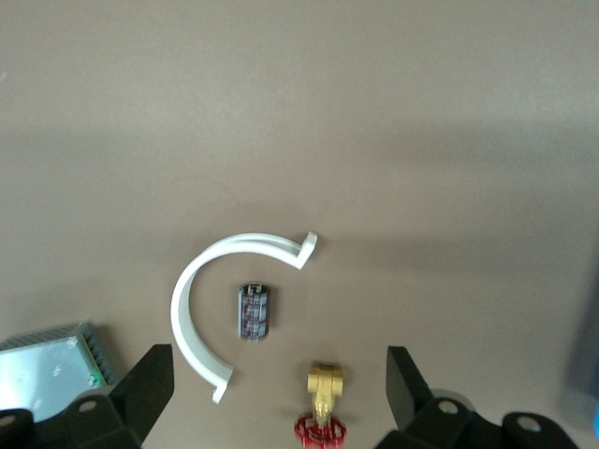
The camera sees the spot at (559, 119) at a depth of 11.2 in.
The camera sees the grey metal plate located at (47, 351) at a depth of 13.9 in.
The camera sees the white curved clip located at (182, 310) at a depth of 13.8 in.
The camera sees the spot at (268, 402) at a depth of 15.3 in.
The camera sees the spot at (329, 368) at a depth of 14.4 in.
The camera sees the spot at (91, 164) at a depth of 13.2 in.
